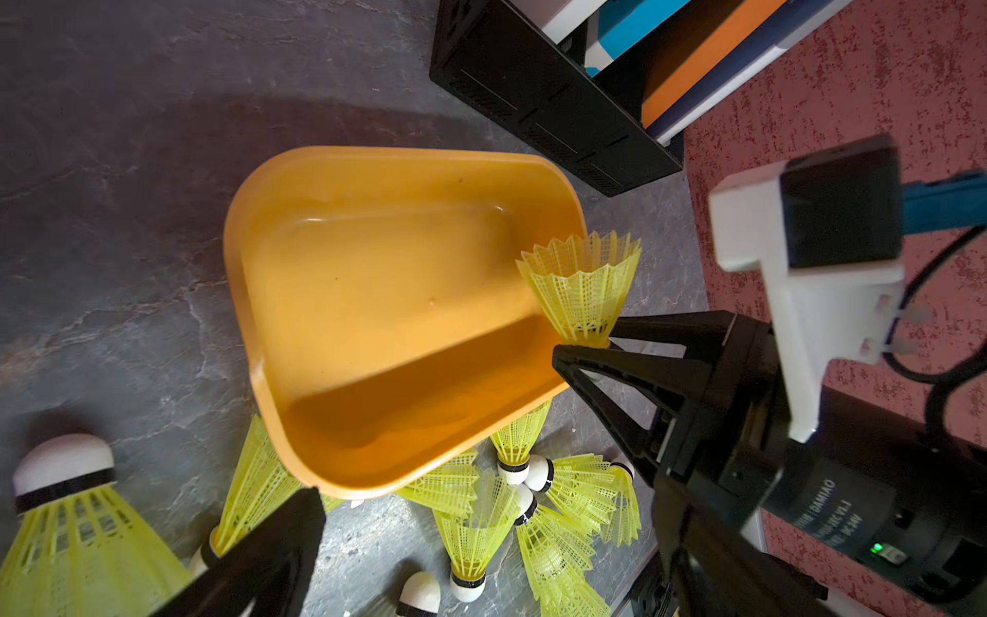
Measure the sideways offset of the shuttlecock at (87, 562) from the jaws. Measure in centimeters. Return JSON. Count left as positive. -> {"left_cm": 15.5}
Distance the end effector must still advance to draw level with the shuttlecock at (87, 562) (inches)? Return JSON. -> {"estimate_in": 0.6}
